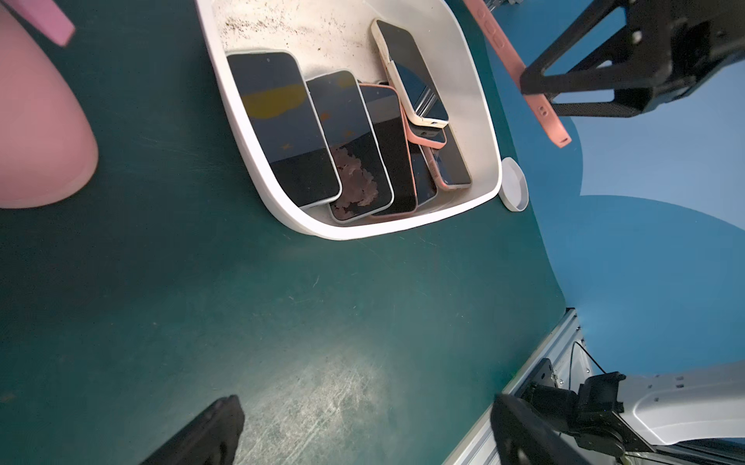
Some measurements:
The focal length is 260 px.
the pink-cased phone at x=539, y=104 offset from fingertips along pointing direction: 16cm.
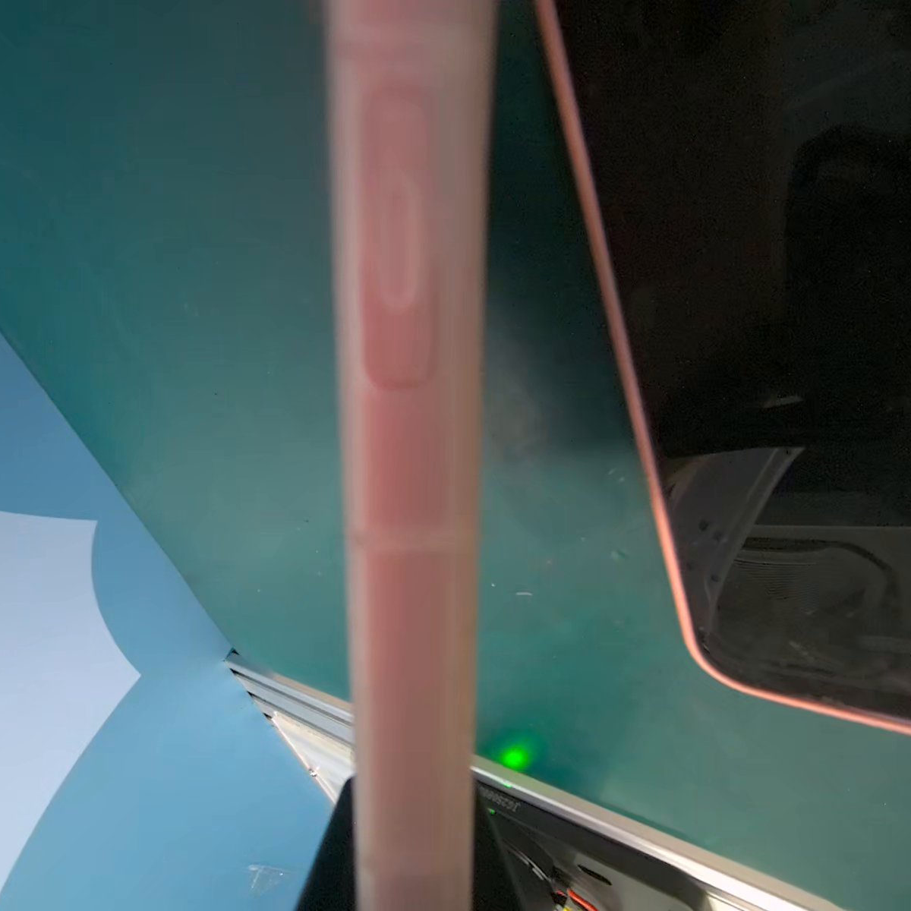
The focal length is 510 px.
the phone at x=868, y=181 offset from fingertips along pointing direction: 1cm.
